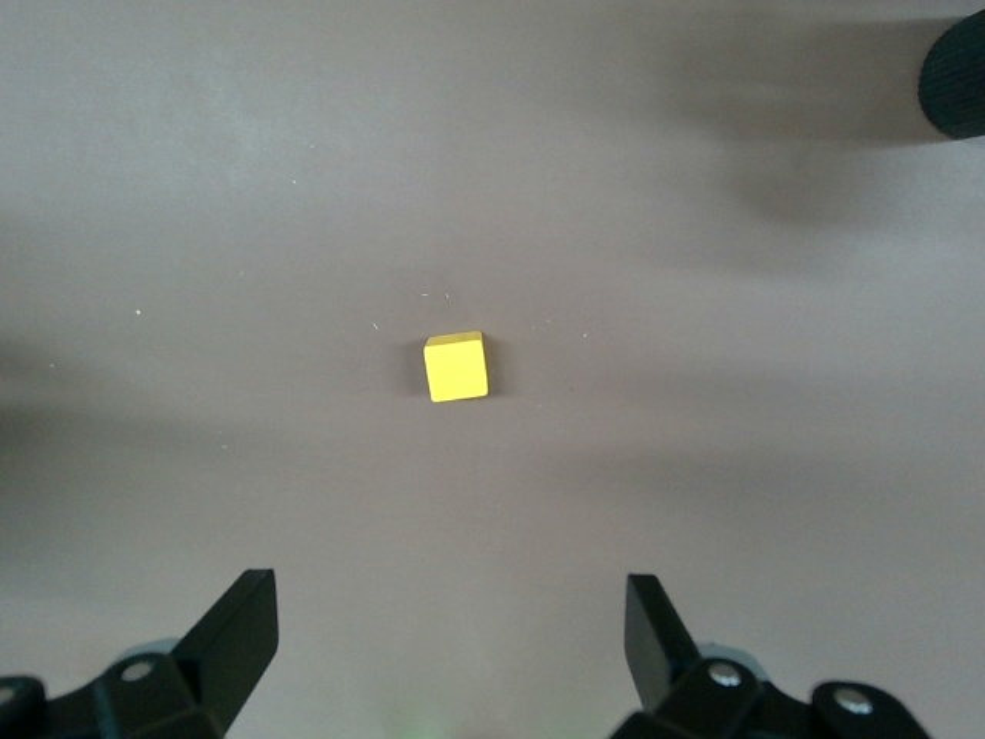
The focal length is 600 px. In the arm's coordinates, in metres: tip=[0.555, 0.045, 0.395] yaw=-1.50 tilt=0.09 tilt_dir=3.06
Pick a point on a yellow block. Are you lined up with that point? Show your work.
Yellow block: pixel (453, 354)
Where the gripper would land: (484, 358)
Gap right in the picture ≈ -0.026 m
Gap up in the picture ≈ 0.003 m
Picture right, in the arm's axes = (cos(yaw), sin(yaw)) = (cos(-1.50), sin(-1.50)) = (0.071, -0.997)
Picture up, in the arm's axes = (-sin(yaw), cos(yaw)) = (0.997, 0.071)
Move = gap right * picture right + gap up * picture up = -0.026 * (0.071, -0.997) + 0.003 * (0.997, 0.071) = (0.001, 0.026) m
New position = tip + move = (0.555, 0.045) + (0.001, 0.026) = (0.556, 0.071) m
Distance to move = sqrt(0.001^2 + 0.026^2) = 0.026 m
Lined up (within 0.02 m)? 0.026 >= 0.02, so no
